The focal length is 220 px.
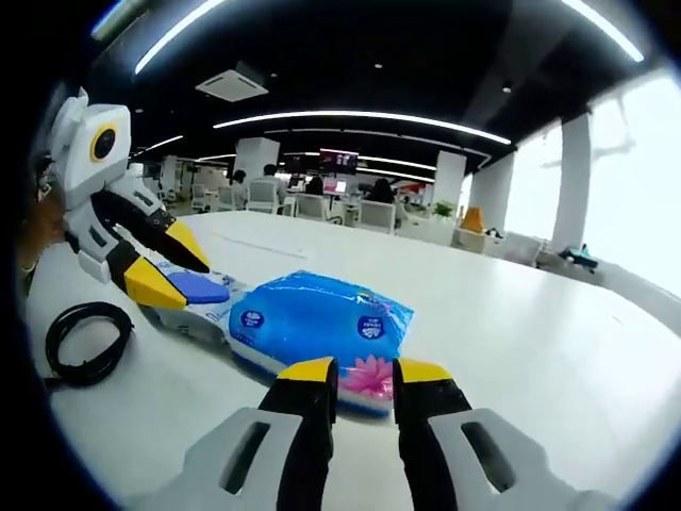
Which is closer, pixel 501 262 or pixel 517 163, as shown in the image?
pixel 501 262

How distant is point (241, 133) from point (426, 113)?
414.9 centimetres

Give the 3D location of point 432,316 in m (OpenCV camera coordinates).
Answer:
(0.099, 0.081, 0.307)

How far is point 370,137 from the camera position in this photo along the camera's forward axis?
15.688 feet

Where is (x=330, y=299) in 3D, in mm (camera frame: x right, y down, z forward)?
(-25, 31, 175)

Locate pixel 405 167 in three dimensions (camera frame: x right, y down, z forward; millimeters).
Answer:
(1012, -2170, 4964)

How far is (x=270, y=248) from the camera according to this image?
1.638 ft

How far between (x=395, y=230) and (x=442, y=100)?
238.0cm

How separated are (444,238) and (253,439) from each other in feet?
10.636

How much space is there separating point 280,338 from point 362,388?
6.9cm

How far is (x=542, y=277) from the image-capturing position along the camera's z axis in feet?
2.286

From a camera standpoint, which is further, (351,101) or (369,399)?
(351,101)

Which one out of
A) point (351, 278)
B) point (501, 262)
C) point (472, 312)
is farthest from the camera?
point (501, 262)

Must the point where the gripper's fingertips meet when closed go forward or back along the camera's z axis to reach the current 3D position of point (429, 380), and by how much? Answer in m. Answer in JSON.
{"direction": "back", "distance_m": 0.051}

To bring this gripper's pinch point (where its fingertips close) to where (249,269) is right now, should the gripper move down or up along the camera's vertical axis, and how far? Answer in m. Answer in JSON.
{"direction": "up", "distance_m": 0.038}

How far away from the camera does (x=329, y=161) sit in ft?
10.388

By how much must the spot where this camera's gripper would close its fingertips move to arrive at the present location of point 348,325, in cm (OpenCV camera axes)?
(-2.2, -0.7, 3.6)

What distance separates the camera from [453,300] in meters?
0.371

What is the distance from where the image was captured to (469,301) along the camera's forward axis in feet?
1.234

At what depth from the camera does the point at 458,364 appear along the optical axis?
0.672 feet

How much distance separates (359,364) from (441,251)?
0.718 metres

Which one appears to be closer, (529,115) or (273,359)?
(273,359)

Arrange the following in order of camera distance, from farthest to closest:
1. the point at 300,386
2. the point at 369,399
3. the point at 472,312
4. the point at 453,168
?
the point at 453,168
the point at 472,312
the point at 369,399
the point at 300,386

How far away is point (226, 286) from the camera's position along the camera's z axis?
245mm

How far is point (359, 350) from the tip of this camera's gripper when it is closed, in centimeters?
3.0

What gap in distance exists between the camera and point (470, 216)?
9.875ft

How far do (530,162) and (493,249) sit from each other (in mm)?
2006
